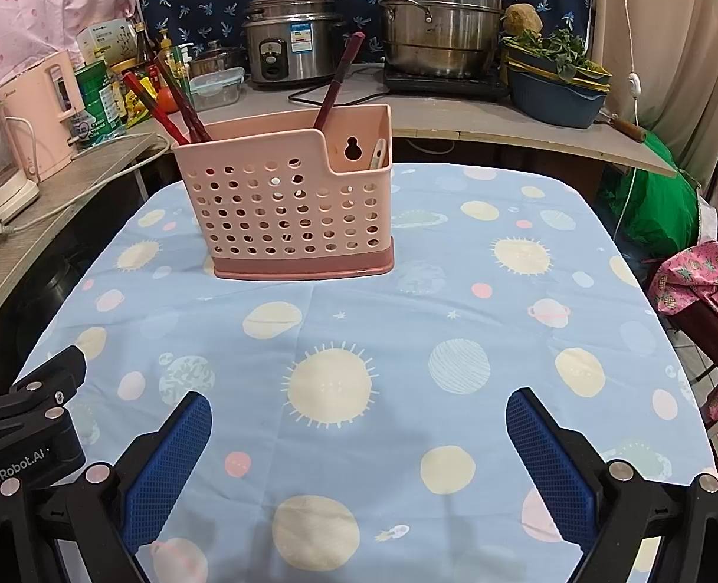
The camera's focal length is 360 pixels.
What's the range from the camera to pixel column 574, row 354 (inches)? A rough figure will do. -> It's roughly 10in from the lens.
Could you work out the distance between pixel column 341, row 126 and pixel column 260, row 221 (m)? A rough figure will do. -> Approximately 0.11m.
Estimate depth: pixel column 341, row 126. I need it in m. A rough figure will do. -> I'd say 0.30m.
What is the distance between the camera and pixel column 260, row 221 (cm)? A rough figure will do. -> Looks like 31cm.
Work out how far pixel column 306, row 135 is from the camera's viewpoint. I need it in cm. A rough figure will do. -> 25cm, roughly.
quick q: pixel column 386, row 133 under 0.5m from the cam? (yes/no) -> Yes
